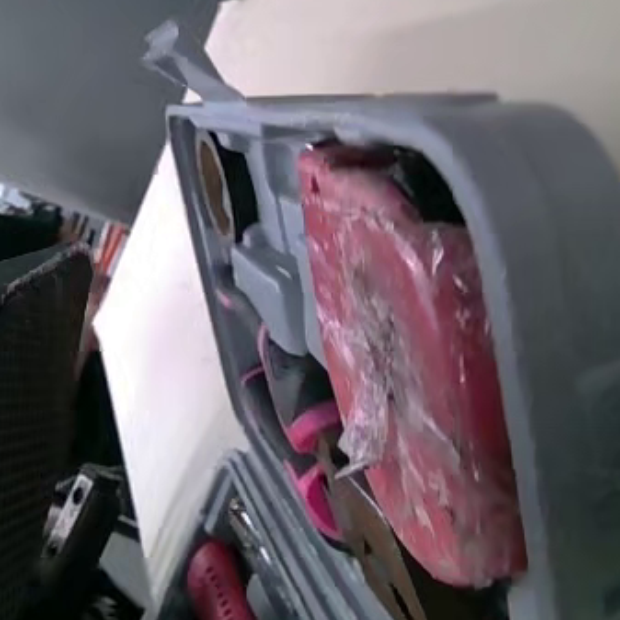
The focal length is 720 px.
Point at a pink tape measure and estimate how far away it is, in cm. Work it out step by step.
Position in the image: (414, 333)
Edges: (372, 150), (449, 583)
Apparent span = sqrt((449 - 372)^2 + (583 - 150)^2) = 440 px
Real span ≈ 4.8 cm
Distance from the camera = focal length * real span / apparent span = 720 * 4.8 / 440 = 7.9 cm
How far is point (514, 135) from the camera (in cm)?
6.4
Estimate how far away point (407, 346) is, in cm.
7.5
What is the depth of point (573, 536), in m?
0.064
